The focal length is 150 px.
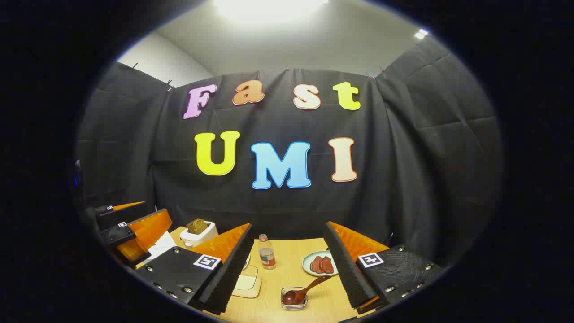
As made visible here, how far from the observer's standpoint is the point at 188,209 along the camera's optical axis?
0.78 m

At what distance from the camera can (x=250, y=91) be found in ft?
2.88

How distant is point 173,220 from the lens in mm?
726

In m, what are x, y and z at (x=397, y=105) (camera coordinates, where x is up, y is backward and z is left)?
(0.517, -0.774, -0.835)

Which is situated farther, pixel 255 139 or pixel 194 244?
pixel 255 139

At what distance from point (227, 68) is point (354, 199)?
8.188 ft

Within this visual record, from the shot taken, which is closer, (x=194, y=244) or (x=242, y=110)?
(x=194, y=244)

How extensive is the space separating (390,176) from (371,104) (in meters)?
0.63

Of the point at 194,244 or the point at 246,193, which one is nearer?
the point at 194,244

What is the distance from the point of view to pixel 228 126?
0.84 metres

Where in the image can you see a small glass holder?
[293, 301]

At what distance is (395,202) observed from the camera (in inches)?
28.45

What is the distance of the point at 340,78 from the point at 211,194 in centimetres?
141.5

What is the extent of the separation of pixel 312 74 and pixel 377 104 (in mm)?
594

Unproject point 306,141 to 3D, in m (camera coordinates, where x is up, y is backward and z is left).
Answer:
(0.163, -0.867, -0.114)

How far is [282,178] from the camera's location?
0.84 m

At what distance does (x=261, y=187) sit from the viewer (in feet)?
2.72

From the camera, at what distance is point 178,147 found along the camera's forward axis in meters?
0.79
